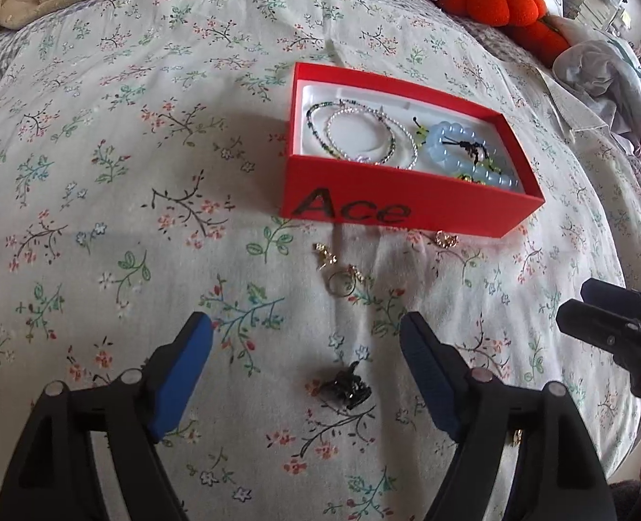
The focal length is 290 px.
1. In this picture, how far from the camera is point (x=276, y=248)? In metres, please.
0.170
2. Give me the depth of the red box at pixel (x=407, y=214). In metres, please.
0.176
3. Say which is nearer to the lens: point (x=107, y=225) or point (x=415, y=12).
point (x=107, y=225)
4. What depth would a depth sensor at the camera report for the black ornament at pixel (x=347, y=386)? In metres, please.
0.138
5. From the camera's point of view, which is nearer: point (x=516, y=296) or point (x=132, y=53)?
point (x=516, y=296)
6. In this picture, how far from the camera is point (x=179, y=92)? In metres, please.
0.203
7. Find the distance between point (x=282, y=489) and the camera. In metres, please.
0.113
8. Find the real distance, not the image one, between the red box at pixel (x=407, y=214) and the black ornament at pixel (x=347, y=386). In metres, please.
0.107
